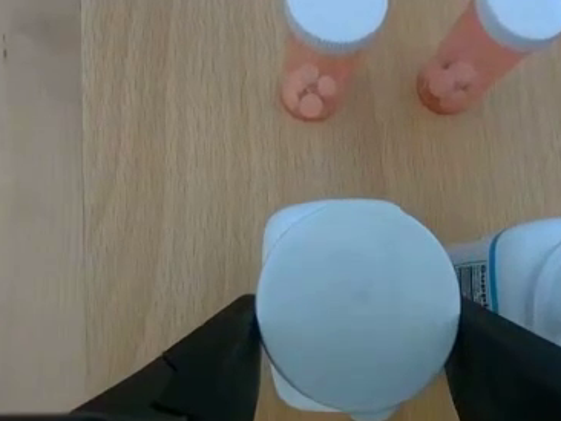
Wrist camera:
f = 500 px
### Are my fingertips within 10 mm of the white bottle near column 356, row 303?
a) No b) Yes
a

